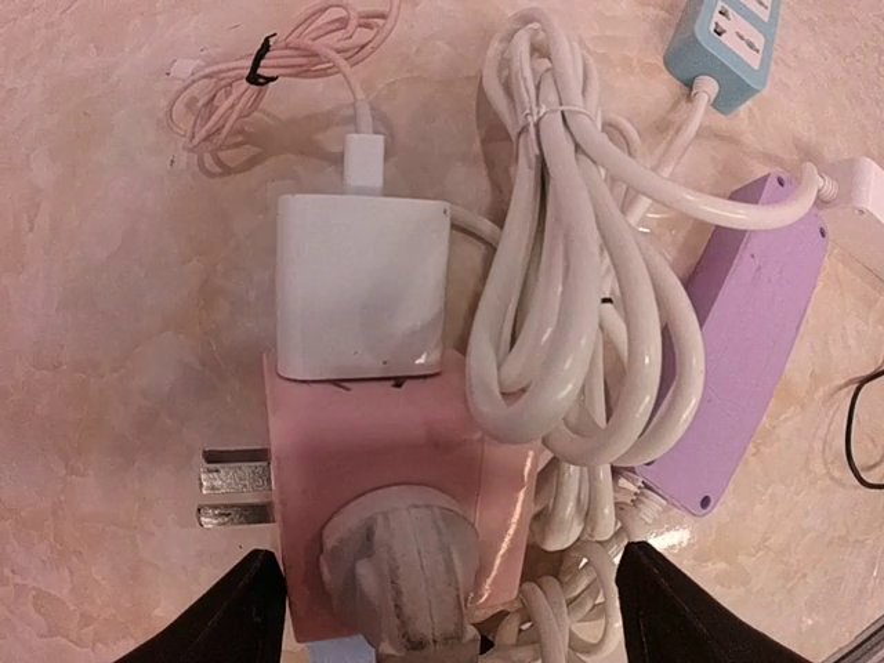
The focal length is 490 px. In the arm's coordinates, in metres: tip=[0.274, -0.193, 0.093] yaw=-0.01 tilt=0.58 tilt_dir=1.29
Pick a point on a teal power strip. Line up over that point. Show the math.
Teal power strip: pixel (725, 37)
Spot straight below the gripper: (449, 573)
Gap right in the image ≈ 0.157 m
Gap up in the image ≈ 0.206 m
Image right, in the arm's axes = (cos(yaw), sin(yaw)) = (cos(-0.01), sin(-0.01)) = (1.000, -0.010)
Image up, in the arm's axes = (-sin(yaw), cos(yaw)) = (0.010, 1.000)
Move = gap right * image right + gap up * image up = 0.157 * (1.000, -0.010) + 0.206 * (0.010, 1.000) = (0.159, 0.204) m
Goal = tip + move = (0.274, -0.193) + (0.159, 0.204) = (0.433, 0.011) m
Length of the move = sqrt(0.159^2 + 0.204^2) = 0.259 m
Lined up already (within 0.02 m)? 0.259 >= 0.02, so no
